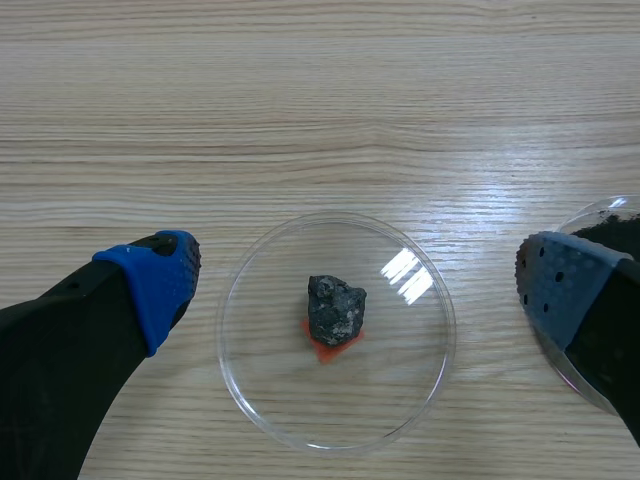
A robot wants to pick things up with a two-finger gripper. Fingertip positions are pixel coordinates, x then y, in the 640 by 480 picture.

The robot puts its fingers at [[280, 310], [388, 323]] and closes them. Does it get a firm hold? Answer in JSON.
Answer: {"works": true}

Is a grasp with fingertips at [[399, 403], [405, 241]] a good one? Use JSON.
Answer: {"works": false, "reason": "misses"}

